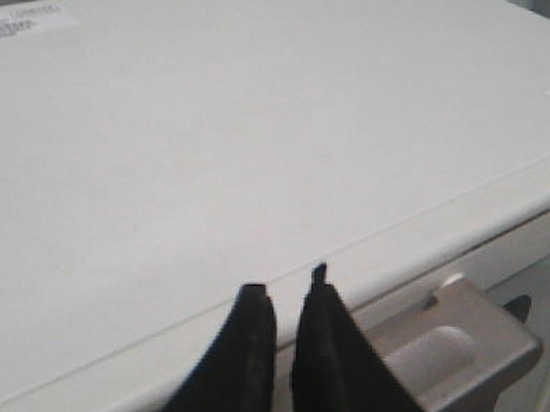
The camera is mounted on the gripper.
Measured in 3D, the distance from the surface at (x=128, y=227) to the surface at (x=206, y=268) is 1.0 in.
Measured from the camera, the surface at (x=181, y=266) is 6.7 in away.
Of the surface at (x=345, y=115) and the surface at (x=128, y=227), the more distant from the viewpoint is the surface at (x=345, y=115).
The surface at (x=115, y=67) appears at a camera distance of 9.9 in.
In this image, the depth of the surface at (x=169, y=390) is roughly 5.7 in.
